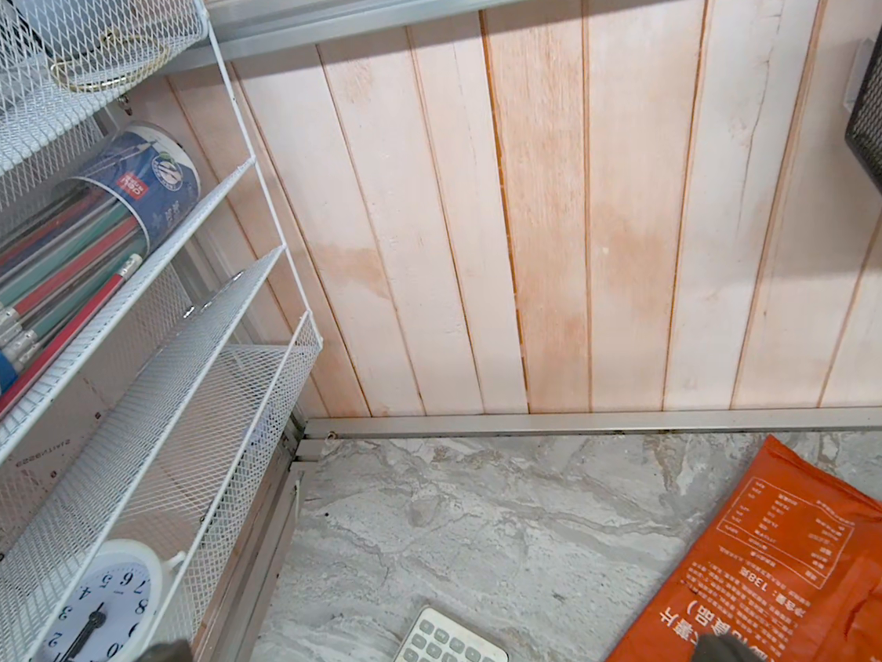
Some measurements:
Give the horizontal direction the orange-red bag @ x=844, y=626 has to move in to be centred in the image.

left

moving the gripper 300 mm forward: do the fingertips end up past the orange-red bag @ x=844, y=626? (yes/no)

yes

